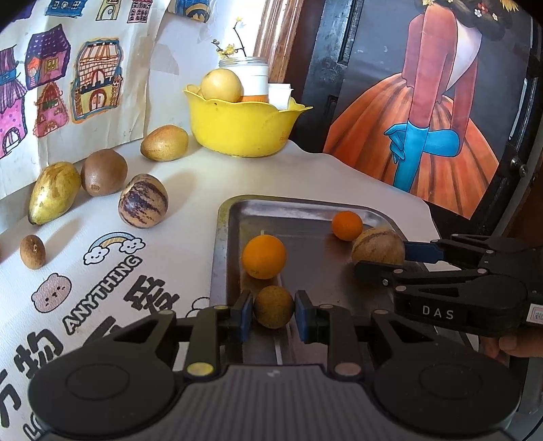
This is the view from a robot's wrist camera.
Where in the image do you see the larger orange, and how far from the camera (in mm)?
=> (264, 257), 184 mm
Give me the range from the camera to the point at (207, 24). In mm, please. Digits only.
=> 332
Where in the image can you see a fuzzy brown kiwi?
=> (104, 172)
am i right that the point at (92, 62) is further from camera than the point at (104, 330)
Write 1 for yes and 0 for no.
=> 1
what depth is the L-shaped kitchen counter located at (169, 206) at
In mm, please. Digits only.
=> not found
